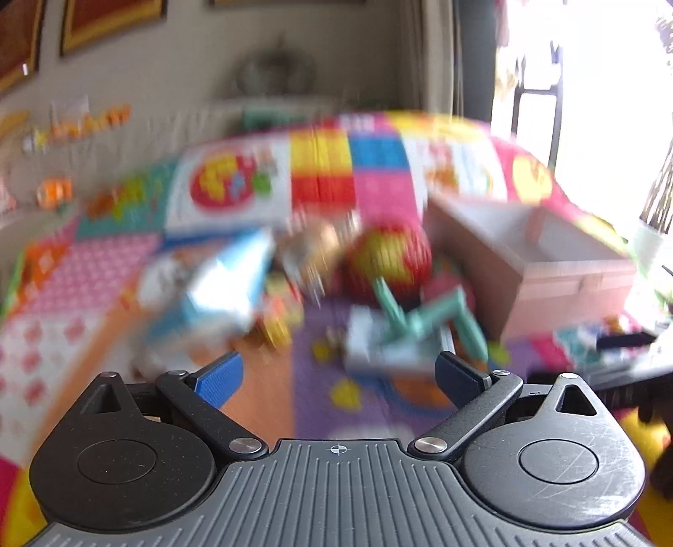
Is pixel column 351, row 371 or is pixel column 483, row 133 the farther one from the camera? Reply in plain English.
My answer is pixel column 483, row 133.
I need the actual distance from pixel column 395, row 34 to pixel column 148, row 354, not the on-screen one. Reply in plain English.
approx 1480 mm
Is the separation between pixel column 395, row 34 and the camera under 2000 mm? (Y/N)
Y.
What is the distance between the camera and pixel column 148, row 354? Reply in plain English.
It's about 202 mm away.
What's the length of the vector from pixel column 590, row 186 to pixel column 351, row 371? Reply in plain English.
About 2780 mm, straight-line.
